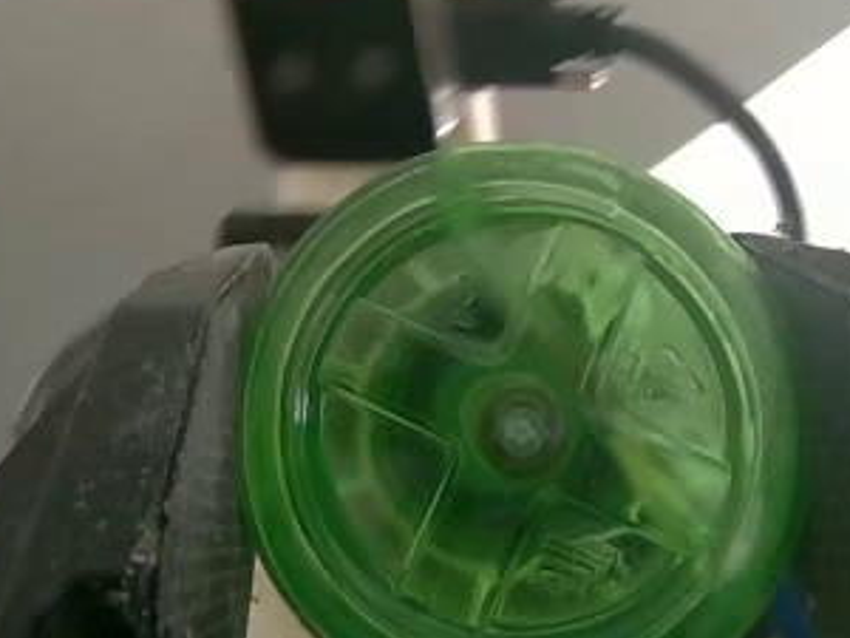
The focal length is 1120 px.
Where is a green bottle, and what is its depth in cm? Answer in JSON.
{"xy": [522, 418], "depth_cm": 8.4}
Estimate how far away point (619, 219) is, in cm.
8.5
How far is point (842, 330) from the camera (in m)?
0.080
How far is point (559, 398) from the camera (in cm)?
8.4
